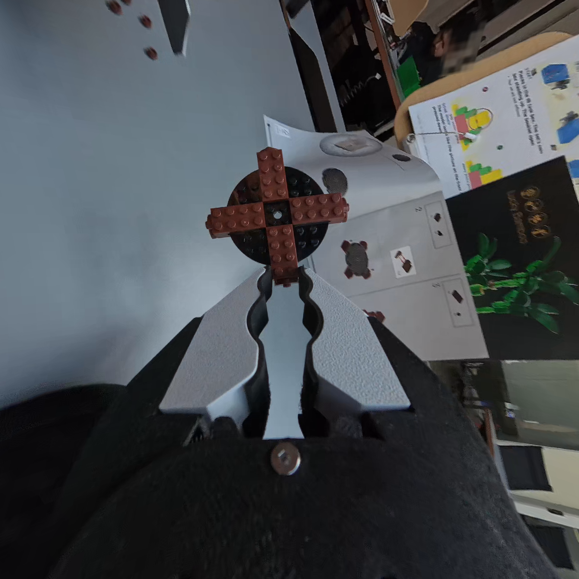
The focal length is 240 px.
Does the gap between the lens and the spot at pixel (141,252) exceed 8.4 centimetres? Yes
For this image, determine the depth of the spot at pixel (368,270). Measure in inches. Looks like 12.4 inches.
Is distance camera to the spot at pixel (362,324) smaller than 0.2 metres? Yes
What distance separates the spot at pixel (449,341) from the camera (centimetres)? That's 28.0 centimetres.
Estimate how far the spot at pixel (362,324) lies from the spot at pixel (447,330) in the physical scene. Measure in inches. Roughly 9.8 inches in a straight line.
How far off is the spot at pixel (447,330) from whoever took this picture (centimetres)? 28.1 centimetres.
